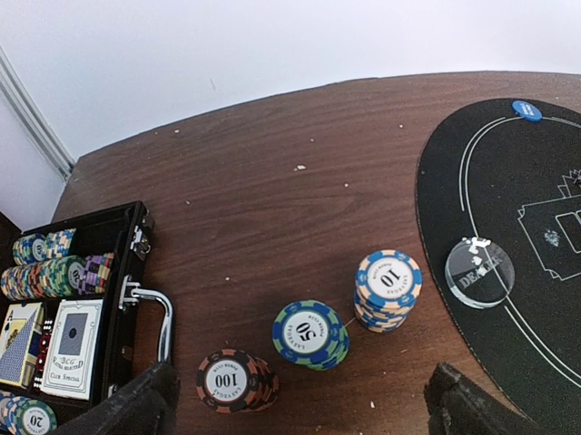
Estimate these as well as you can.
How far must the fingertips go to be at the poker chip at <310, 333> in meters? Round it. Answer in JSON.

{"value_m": 0.08}

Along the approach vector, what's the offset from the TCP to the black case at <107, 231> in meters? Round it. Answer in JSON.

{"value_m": 0.19}

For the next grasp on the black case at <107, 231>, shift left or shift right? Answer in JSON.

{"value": "left"}

